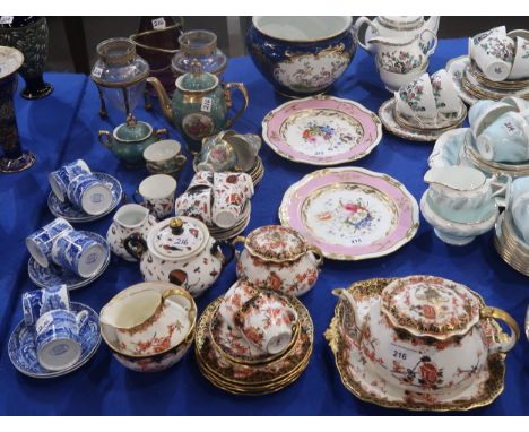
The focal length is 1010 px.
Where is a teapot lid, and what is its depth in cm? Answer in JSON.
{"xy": [430, 307], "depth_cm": 132.1}
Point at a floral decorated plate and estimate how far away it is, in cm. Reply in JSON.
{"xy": [393, 392], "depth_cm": 138.0}
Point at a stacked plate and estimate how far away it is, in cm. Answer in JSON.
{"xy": [249, 365], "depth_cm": 140.3}
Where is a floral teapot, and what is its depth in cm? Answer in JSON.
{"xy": [427, 335], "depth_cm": 130.5}
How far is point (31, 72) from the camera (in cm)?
204.7
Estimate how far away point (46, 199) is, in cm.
177.5
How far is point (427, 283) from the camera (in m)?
1.367
